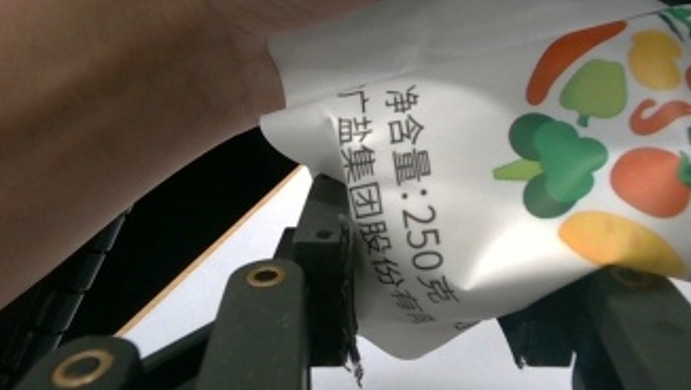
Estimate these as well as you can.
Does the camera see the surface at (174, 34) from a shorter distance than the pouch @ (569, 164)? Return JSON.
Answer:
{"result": false}
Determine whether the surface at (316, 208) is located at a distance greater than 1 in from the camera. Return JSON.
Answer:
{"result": true}
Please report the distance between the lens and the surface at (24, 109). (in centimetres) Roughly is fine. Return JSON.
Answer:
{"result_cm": 13}
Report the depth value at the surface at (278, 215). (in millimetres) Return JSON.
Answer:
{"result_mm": 466}
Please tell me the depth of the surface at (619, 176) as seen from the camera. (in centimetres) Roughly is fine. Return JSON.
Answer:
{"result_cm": 7}
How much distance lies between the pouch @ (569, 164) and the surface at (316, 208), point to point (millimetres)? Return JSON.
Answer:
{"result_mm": 45}
